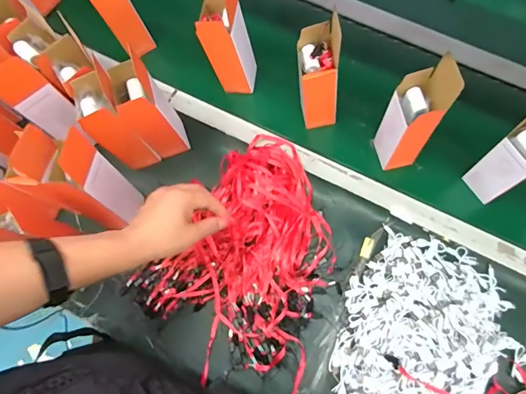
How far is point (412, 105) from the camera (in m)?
0.59
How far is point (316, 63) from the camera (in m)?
0.64
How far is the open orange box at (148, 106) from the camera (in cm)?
66.8
